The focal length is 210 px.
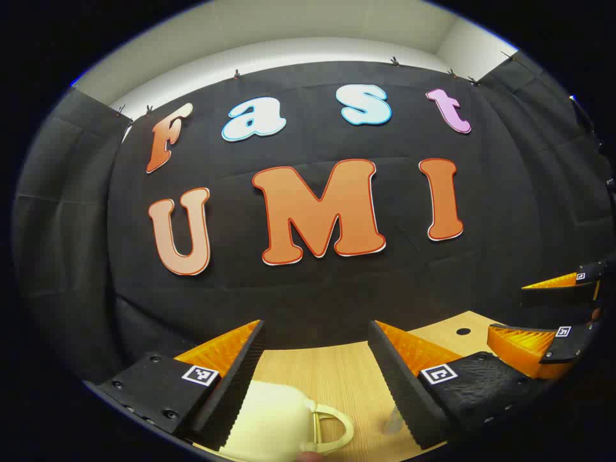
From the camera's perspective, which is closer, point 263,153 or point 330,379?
point 330,379

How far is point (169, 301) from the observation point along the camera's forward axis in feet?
2.144

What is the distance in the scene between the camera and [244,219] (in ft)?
2.101

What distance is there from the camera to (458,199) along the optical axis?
0.574m

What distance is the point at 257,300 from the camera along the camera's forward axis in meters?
0.647

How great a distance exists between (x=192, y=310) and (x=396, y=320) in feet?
2.533

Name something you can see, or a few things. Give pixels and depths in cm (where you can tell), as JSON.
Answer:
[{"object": "small cream suitcase", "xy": [269, 420]}, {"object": "wooden table", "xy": [342, 373], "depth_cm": 45.7}]

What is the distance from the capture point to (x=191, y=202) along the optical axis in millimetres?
633

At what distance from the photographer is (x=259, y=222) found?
2.093 feet

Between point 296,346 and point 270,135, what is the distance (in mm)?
839

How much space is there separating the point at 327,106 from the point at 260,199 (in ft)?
1.443

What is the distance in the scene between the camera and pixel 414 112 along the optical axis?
0.584 metres

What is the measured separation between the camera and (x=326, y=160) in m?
0.595

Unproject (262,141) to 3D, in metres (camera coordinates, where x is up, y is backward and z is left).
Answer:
(0.337, -0.611, 0.155)

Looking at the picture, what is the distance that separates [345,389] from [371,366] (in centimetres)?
13.3

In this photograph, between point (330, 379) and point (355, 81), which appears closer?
point (330, 379)

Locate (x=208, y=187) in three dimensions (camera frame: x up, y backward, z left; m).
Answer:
(0.171, -0.632, 0.340)
